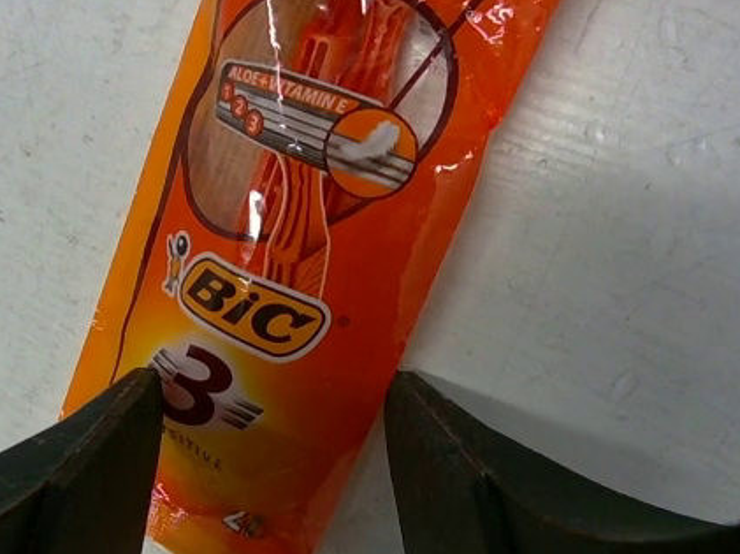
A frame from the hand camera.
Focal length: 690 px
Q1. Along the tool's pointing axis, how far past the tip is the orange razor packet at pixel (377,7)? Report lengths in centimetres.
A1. 3.2

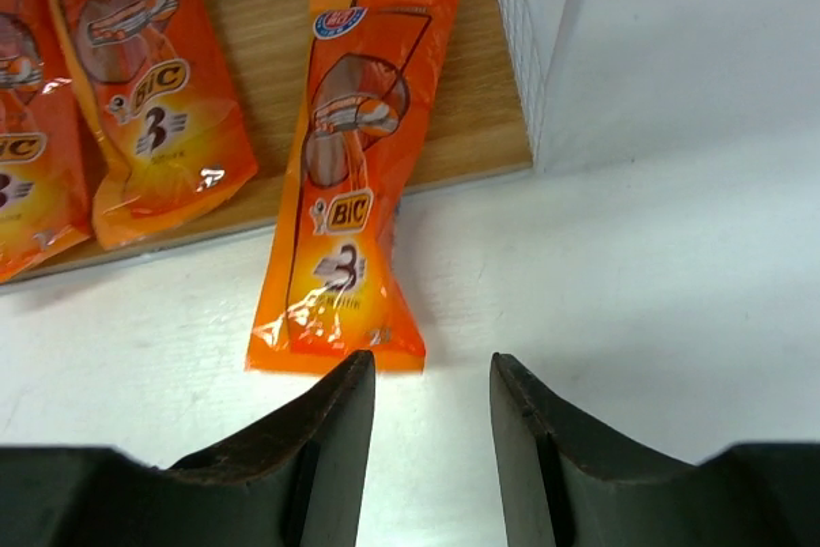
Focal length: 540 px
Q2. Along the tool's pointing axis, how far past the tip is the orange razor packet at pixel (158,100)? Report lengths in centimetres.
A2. 12.3

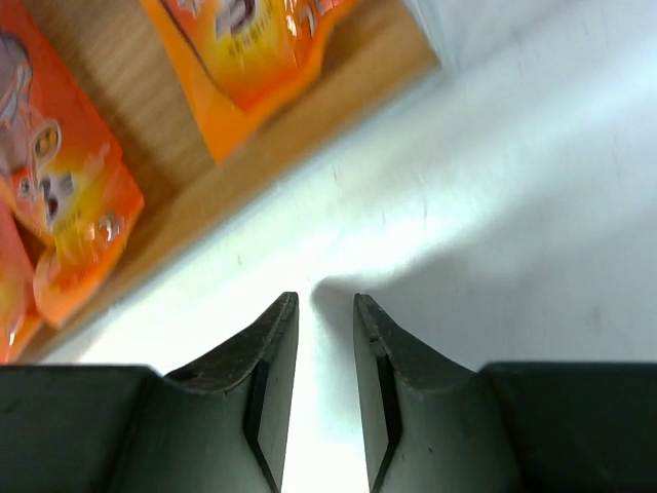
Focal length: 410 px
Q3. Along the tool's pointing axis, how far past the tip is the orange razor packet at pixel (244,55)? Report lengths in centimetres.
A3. 5.1

